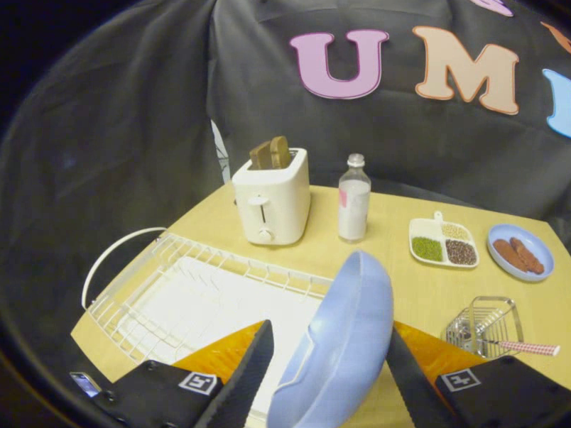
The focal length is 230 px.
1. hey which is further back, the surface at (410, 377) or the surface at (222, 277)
The surface at (222, 277).
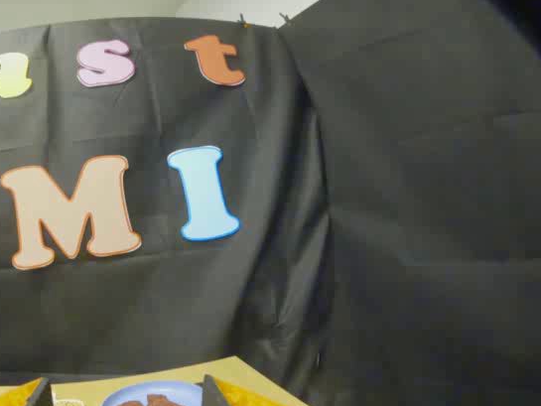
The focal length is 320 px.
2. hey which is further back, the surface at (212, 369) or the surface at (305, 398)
The surface at (305, 398).
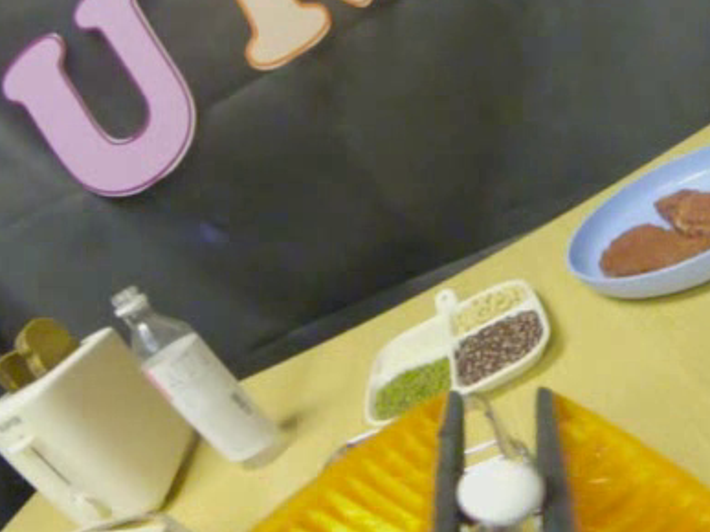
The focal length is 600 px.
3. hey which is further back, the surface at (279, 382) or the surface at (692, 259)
The surface at (279, 382).
